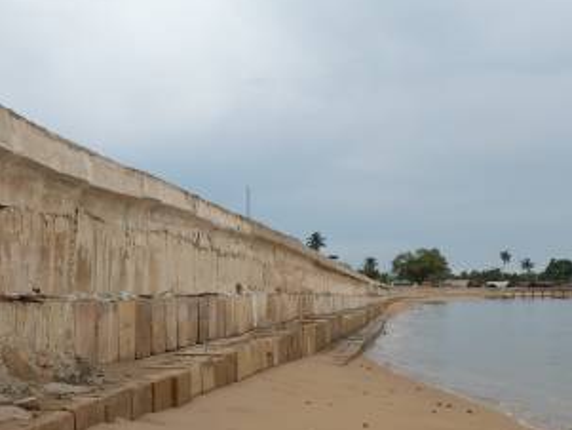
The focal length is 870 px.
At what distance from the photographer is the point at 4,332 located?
19.9 ft

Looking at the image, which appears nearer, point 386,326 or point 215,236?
point 215,236

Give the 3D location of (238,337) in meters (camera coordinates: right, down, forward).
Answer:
(-0.72, 1.87, 13.18)

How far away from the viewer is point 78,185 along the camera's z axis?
755cm

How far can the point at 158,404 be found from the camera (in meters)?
7.12

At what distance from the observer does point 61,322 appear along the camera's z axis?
7022 millimetres

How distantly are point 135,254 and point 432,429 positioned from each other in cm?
378

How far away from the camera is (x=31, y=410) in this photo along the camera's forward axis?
5128 mm

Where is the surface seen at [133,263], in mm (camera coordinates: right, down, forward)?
(-1625, 518, 9187)

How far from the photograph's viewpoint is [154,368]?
8.07 metres

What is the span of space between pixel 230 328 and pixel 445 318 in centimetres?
4261

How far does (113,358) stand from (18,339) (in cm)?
195

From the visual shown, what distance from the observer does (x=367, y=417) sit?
974cm

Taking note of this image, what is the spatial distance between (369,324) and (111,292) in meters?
26.5

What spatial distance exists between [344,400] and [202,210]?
123 inches

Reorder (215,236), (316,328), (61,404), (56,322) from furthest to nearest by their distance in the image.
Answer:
(316,328) > (215,236) > (56,322) > (61,404)

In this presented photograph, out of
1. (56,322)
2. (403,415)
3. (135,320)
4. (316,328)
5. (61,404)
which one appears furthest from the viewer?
(316,328)

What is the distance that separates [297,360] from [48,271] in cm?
856

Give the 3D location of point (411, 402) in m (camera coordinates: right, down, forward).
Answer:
(1.72, 2.60, 12.22)

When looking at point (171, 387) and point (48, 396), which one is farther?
point (171, 387)

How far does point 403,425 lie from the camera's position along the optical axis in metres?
9.66

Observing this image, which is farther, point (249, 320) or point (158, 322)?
point (249, 320)

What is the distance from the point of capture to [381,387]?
13.7 meters
